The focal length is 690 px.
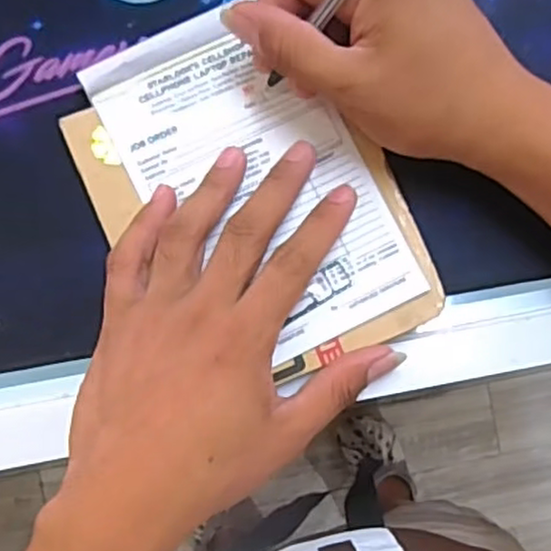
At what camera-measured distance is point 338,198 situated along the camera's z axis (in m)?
0.331

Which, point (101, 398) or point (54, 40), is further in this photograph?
point (54, 40)

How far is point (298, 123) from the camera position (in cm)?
34.9

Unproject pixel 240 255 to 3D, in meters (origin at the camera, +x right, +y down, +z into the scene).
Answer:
(-0.014, -0.008, 0.308)

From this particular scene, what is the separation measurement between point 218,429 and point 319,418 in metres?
0.048

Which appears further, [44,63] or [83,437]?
[44,63]

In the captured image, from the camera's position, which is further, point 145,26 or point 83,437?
point 145,26

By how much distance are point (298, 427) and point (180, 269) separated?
88mm

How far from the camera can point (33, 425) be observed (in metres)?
0.338

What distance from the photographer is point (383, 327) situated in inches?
12.96

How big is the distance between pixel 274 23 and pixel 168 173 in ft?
0.281

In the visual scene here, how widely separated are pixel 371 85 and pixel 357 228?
7.0 cm

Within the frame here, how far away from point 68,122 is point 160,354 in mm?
126

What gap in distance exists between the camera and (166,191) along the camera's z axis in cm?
33.5

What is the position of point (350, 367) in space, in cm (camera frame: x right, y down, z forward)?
(3.6, 4.3, 31.5)

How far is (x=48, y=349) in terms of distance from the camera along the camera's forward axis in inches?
13.38

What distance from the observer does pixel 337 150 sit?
346mm

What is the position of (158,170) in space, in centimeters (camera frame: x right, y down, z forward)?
(-5.4, -4.9, 34.4)

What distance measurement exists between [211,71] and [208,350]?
143 millimetres

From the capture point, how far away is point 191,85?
351 mm

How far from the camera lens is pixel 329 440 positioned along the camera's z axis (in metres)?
1.317
